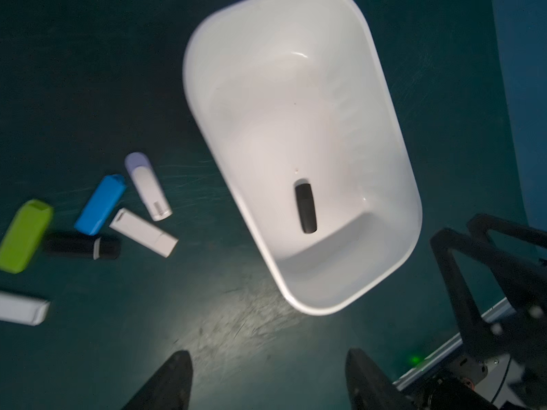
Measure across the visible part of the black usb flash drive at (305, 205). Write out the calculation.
Real size ≈ 6.0 cm
Endpoints: (300, 179), (311, 233)
Size in pixels = √((311 - 300)² + (233 - 179)²) = 55 px
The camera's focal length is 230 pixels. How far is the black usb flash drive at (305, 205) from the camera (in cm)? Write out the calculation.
Distance from the camera = focal length × real size / size in pixels = 230 × 6.0 / 55 = 25.1 cm
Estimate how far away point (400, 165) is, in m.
0.237
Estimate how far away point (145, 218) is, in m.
0.223
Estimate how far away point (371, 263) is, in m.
0.252
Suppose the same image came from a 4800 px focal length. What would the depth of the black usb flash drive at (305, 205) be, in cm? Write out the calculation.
Distance from the camera = focal length × real size / size in pixels = 4800 × 6.0 / 55 = 523.6 cm
